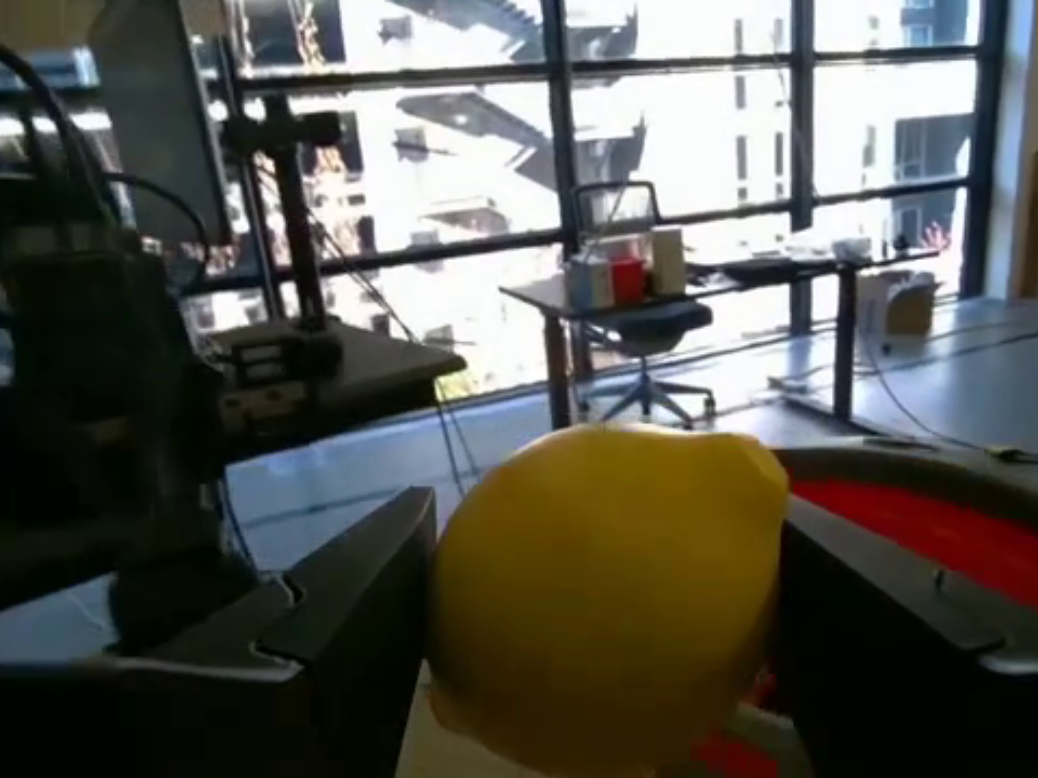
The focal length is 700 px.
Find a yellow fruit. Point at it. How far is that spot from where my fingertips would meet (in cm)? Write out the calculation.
Where the fingertips would meet: at (597, 507), depth ≈ 10.9 cm
Yellow fruit: at (610, 550), depth ≈ 7.8 cm
Ahead = object depth - fingertip depth = 7.8 - 10.9 = -3.1 cm
Right of the fingertips ≈ -0.2 cm
Down from the fingertips ≈ -0.1 cm
Straight-line distance = sqrt(ahead^2 + right^2 + down^2) = sqrt((-3.1)^2 + (-0.2)^2 + (-0.1)^2) = 3.1 cm
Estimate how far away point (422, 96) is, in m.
3.369
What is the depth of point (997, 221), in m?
4.551
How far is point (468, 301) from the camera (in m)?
3.673
